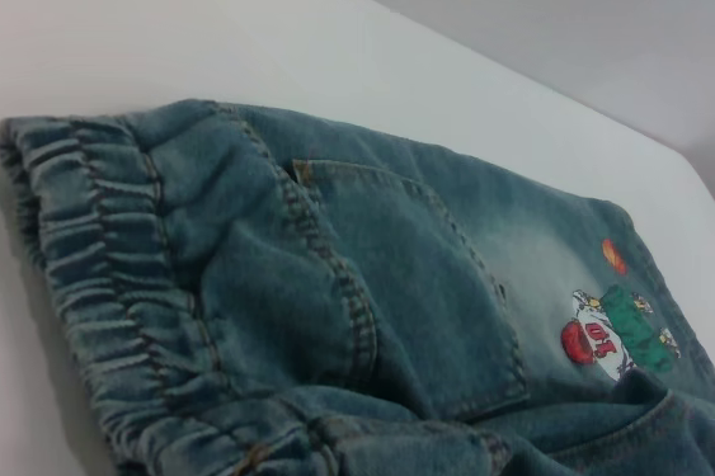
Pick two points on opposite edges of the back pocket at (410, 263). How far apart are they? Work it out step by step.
True span ≈ 12.6 cm
Endpoints: (375, 168), (468, 417)
Span in pixels = √((468 − 375)² + (417 − 168)²) = 266 px
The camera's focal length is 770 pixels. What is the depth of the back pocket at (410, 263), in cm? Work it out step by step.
Depth = focal length × true span / span in pixels = 770 × 12.6 / 266 = 36.5 cm
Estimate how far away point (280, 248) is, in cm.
28.3
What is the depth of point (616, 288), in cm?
53.2
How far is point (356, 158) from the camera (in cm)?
37.6
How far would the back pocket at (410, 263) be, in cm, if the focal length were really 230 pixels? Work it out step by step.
Depth = focal length × true span / span in pixels = 230 × 12.6 / 266 = 10.9 cm
